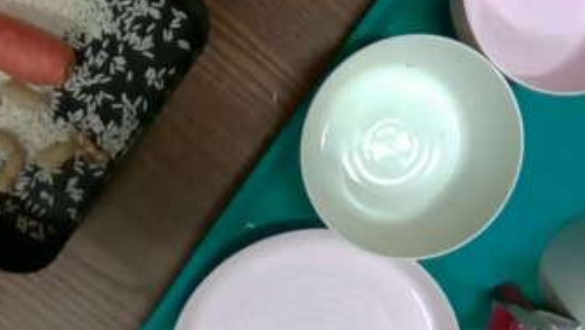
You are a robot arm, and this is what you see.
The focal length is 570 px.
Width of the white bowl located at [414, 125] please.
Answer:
approx. 11.9 centimetres
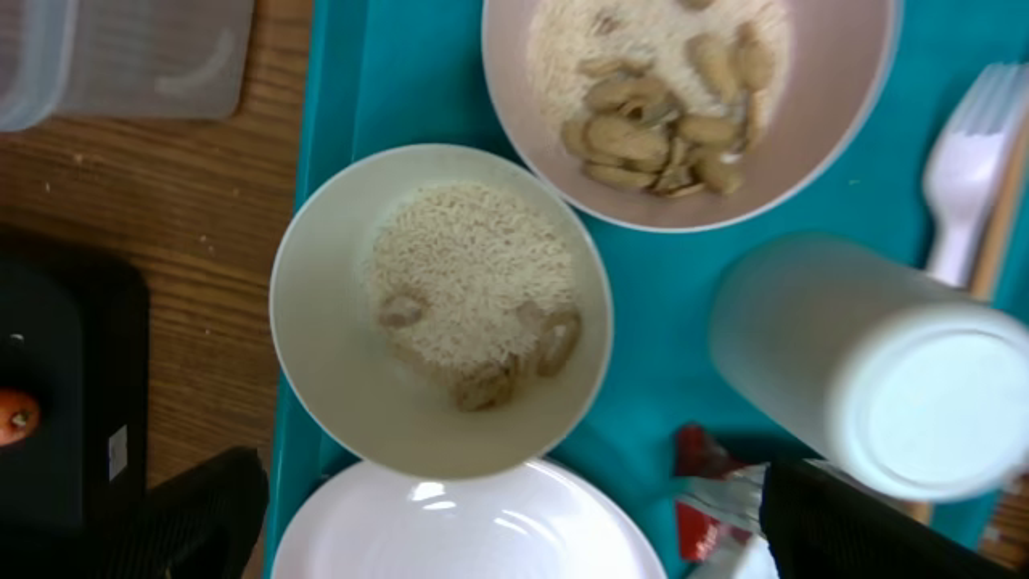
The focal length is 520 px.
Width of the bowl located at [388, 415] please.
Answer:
approx. 11.9 centimetres
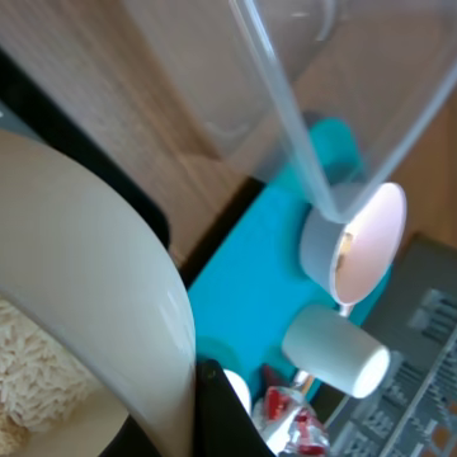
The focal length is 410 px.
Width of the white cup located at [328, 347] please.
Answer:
approx. 6.3 centimetres
